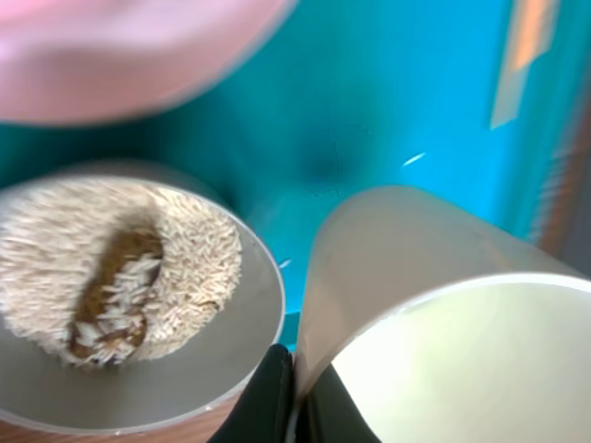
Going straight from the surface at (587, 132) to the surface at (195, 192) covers 206mm.
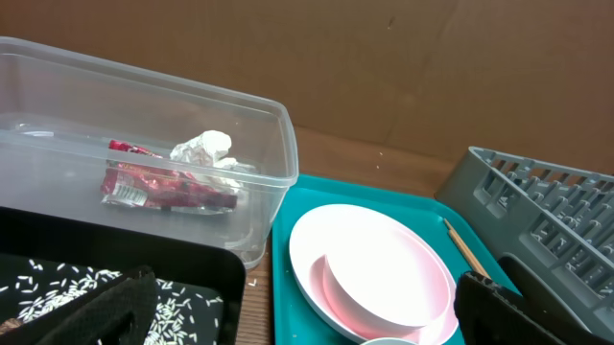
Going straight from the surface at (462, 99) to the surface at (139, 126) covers 592mm.
